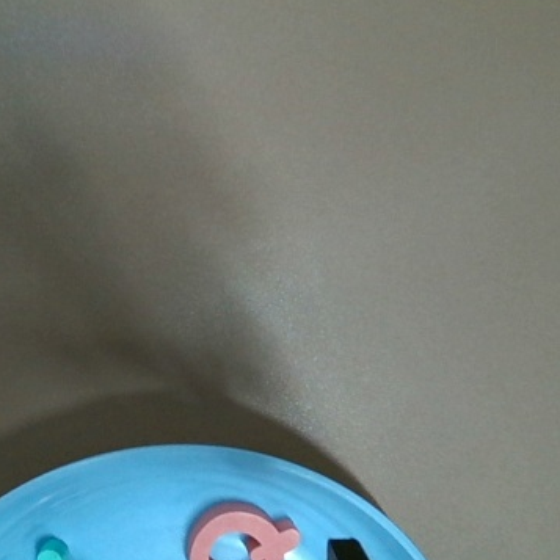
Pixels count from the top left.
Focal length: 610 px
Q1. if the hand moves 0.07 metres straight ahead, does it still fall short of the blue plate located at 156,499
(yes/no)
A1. No.

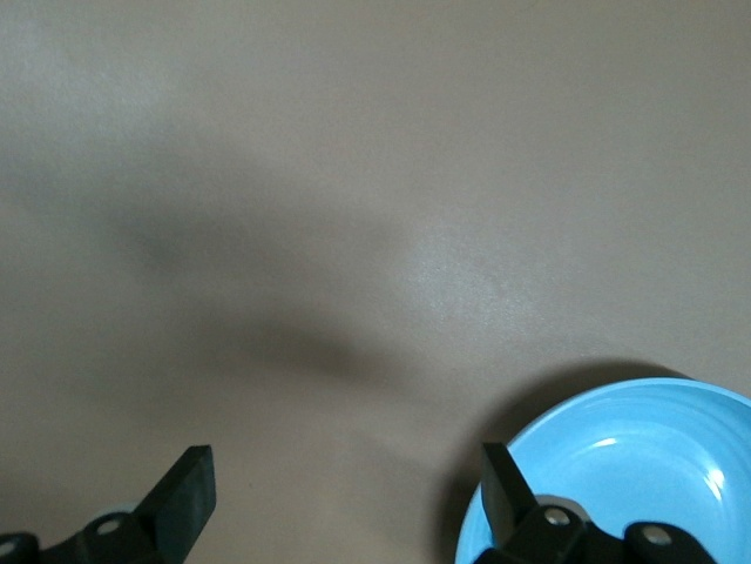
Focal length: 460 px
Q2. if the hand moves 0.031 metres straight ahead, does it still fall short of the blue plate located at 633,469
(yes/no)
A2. Yes.

